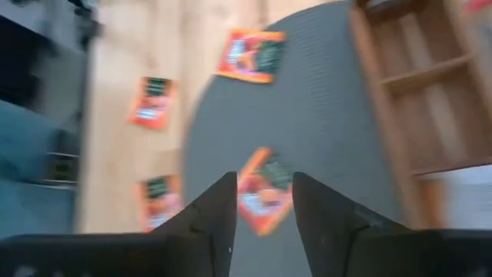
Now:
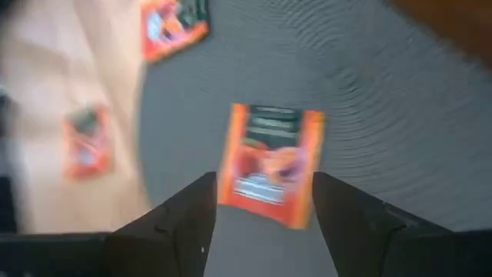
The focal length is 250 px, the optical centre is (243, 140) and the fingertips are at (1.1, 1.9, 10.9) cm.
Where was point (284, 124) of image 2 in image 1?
[284, 171]
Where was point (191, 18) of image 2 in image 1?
[265, 66]
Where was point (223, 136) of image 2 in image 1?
[246, 159]
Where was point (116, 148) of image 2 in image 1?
[172, 116]
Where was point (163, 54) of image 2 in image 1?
[230, 76]
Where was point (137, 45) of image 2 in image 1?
[216, 56]
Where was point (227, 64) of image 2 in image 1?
[271, 113]
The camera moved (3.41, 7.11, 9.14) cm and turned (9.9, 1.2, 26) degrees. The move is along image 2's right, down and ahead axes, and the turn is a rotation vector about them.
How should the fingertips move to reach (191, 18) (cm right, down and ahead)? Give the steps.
In image 1: (265, 66)
Lens distortion: small
With the camera's turn undone = (265, 66) rotated by (-9.9, -1.2, -26) degrees = (235, 109)
Parallax in y = 109 − 18 = 91 px
Pixels from centre = 109 − 140 = -31 px
Depth = (focal length × move down − pixels from centre × move ahead) / parallax = (250 × 7.11 − (-31) × 9.14) / 91 = (1777.5 − (-283.34)) / 91 = 2060.84 / 91 = 22.6 cm
Right of the camera = (x − centre x) × depth / focal length = (191 − 243) × 22.6 / 250 = -4.7 cm
Down from the camera = (y − centre y) × depth / focal length = (18 − 140) × 22.6 / 250 = -11.0 cm
From the fingertips = (right, down, depth) − fingertips = (-4.7, -11.0, 22.6) − (1.1, 1.9, 10.9) = (-5.8, -12.9, 11.7) cm
Between the fingers? no
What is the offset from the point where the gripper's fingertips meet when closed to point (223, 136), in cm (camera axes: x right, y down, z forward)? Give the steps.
In image 1: (246, 159)
Lens distortion: small
With the camera's turn undone = (246, 159) rotated by (-9.9, -1.2, -26) degrees = (259, 200)
Parallax in y = 200 − 136 = 64 px
Pixels from centre = 200 − 140 = 60 px
Depth = (focal length × move down − pixels from centre × move ahead) / parallax = (250 × 7.11 − 60 × 9.14) / 64 = (1777.5 − 548.4) / 64 = 1229.1 / 64 = 19.2 cm
Right of the camera = (x − centre x) × depth / focal length = (223 − 243) × 19.2 / 250 = -1.5 cm
Down from the camera = (y − centre y) × depth / focal length = (136 − 140) × 19.2 / 250 = -0.3 cm
From the fingertips = (right, down, depth) − fingertips = (-1.5, -0.3, 19.2) − (1.1, 1.9, 10.9) = (-2.6, -2.2, 8.3) cm
Between the fingers? no
